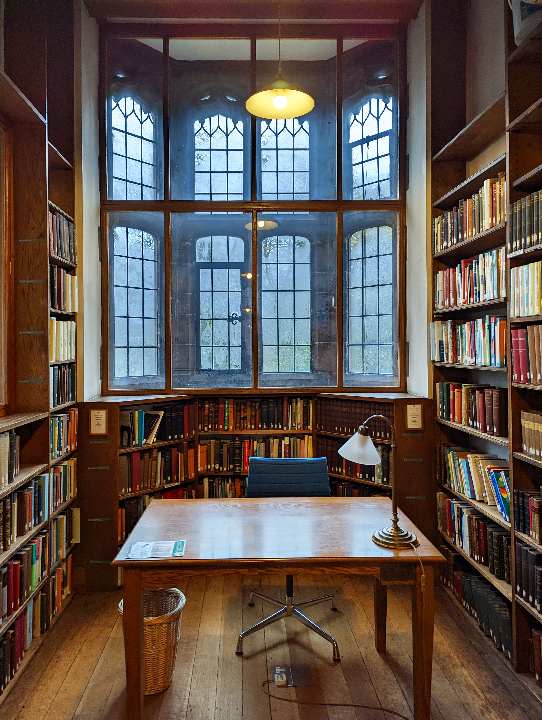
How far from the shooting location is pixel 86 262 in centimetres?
398

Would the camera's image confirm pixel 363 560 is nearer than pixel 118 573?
Yes

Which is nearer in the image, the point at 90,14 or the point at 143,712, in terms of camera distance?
the point at 143,712

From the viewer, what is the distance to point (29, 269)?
3.16 meters

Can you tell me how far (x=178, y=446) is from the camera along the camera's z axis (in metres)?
4.34

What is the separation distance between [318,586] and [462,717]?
156 cm

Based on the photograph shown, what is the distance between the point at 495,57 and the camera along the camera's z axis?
348 cm

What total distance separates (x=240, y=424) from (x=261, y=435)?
228 millimetres

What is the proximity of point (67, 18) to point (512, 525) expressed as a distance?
473 cm

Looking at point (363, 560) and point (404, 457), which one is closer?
point (363, 560)

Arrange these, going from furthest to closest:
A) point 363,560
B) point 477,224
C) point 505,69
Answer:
point 477,224, point 505,69, point 363,560

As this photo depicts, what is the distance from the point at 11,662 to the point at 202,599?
131 cm

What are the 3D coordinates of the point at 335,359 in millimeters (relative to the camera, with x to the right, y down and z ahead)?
(585, -6, 4590)

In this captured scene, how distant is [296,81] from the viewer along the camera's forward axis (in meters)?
4.65

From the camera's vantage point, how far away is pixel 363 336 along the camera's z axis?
4566 millimetres

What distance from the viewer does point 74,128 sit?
389 centimetres

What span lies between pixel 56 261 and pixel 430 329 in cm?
282

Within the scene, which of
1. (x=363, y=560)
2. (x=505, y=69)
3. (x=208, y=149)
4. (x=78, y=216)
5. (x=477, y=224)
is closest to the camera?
(x=363, y=560)

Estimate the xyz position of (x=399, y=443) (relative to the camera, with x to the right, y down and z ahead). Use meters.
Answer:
(1.00, 0.65, 3.93)

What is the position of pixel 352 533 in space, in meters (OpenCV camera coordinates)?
(0.40, 0.86, 2.49)

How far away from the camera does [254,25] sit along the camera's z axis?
448cm

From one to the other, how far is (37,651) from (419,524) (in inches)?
108

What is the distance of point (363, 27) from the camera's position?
14.8ft
